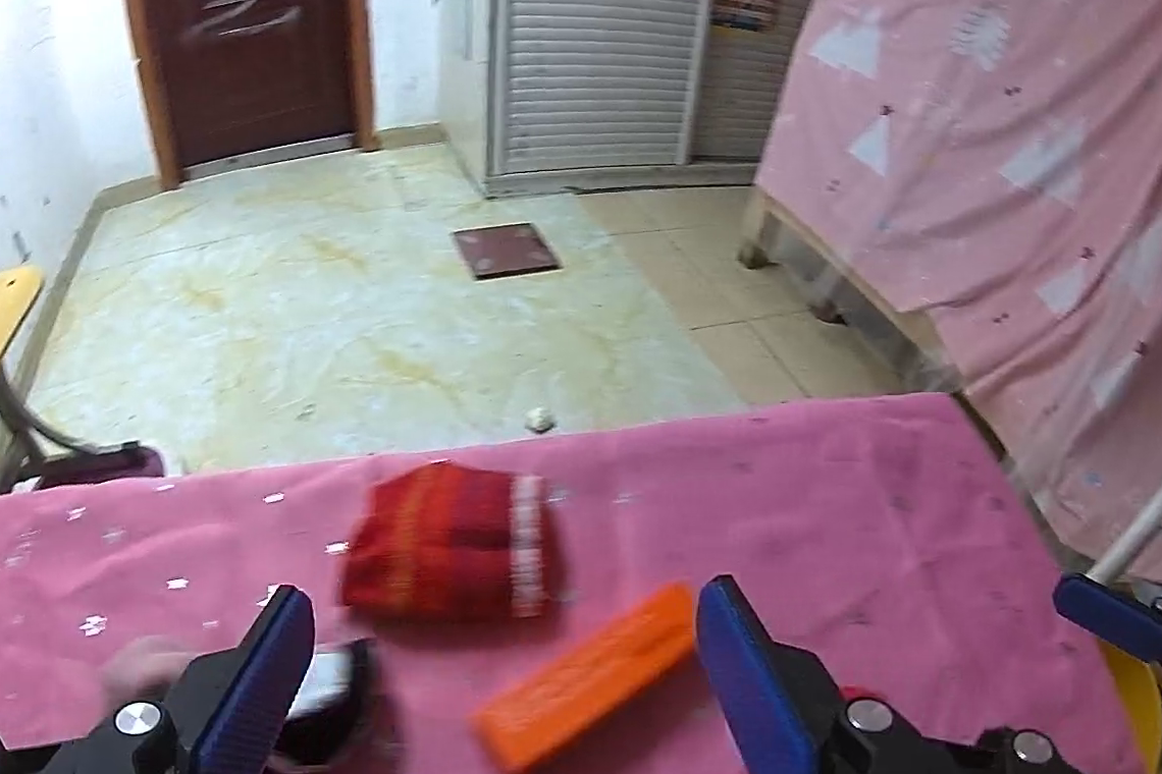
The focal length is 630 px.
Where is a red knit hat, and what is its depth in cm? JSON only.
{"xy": [447, 541], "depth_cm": 22.5}
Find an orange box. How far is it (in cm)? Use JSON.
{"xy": [533, 720], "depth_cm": 18.2}
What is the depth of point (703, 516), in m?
0.265
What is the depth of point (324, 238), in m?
1.827
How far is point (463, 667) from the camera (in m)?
0.216
